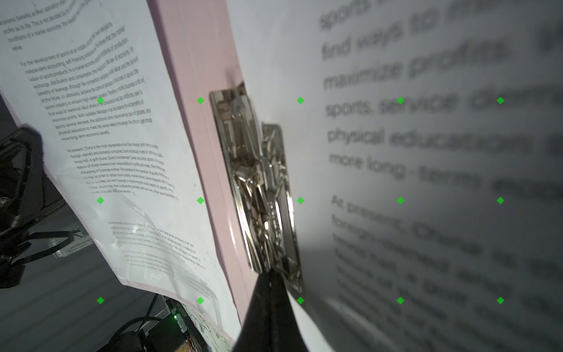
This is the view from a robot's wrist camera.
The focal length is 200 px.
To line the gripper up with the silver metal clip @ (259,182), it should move 4 mm to the left and 48 mm up.
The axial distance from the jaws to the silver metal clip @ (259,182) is 8 mm.
